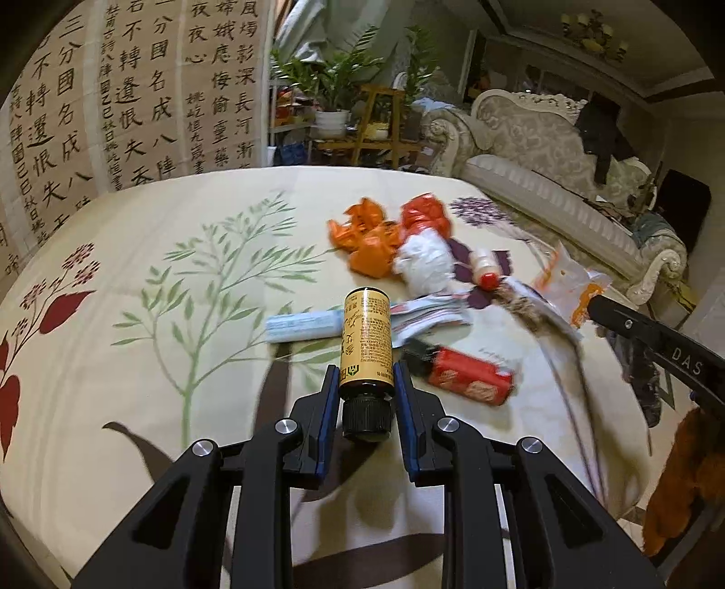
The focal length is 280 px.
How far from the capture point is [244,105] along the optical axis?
72.6 centimetres

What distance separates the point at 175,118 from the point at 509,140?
206.4cm

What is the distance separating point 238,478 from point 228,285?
16.6cm

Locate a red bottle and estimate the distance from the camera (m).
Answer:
[467,376], 0.147 m

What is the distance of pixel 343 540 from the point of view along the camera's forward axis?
94 millimetres

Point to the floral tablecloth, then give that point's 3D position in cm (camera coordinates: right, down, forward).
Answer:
(136, 363), at (-15.3, 3.9, 13.6)

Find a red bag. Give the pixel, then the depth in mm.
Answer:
(424, 213), 252 mm

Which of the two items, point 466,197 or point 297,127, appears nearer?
point 466,197

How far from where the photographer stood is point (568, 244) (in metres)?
1.256

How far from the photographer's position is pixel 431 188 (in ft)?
1.298

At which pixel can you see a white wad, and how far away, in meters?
[424, 263], 0.192 meters

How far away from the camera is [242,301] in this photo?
0.189m

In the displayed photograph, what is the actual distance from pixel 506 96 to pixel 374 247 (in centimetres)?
235.2

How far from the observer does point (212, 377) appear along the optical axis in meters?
0.144

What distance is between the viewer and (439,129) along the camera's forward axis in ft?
4.485

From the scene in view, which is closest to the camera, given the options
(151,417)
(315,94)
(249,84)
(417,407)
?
(417,407)

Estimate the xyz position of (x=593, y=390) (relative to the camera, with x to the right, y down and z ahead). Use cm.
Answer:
(18.8, 7.1, 16.4)

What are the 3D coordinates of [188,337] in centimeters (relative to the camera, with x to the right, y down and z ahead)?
(-11.9, 2.2, 15.9)

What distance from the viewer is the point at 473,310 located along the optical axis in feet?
0.699

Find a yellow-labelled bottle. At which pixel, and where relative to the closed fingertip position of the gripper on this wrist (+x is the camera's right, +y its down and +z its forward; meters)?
[366,333], offset (0.000, -0.022, -0.011)

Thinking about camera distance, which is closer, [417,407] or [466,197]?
[417,407]
